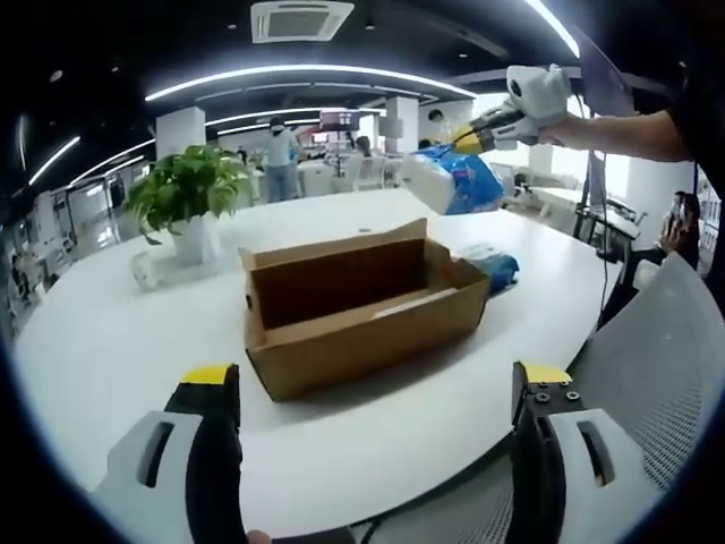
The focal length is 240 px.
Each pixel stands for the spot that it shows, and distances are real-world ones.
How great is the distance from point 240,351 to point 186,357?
3.79 inches

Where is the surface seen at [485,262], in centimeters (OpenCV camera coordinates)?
(19.3, -0.2, 37.7)

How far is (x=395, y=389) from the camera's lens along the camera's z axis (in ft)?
0.795

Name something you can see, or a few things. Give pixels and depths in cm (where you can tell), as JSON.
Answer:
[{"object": "potted plant", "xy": [190, 198], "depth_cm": 42.1}, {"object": "mesh chair", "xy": [657, 363]}, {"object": "round white table", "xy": [102, 351]}, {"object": "open brown cardboard shoe box", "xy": [363, 323], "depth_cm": 21.5}]

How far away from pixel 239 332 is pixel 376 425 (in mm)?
242

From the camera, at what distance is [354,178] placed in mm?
2896

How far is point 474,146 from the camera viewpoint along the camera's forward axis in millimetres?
275

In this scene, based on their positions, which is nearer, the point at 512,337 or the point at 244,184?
the point at 512,337

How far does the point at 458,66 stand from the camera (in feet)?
11.887

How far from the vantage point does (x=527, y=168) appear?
4.075 metres

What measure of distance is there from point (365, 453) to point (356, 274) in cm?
25.3

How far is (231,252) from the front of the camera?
57.6 centimetres

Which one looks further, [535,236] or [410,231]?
[535,236]

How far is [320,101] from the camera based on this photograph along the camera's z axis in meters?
5.347

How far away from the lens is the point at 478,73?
144.79 inches

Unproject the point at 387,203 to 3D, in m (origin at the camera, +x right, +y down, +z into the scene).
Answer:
(0.067, -0.257, 1.001)

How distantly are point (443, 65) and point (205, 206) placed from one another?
5580 millimetres

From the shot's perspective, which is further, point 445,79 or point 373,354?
point 445,79
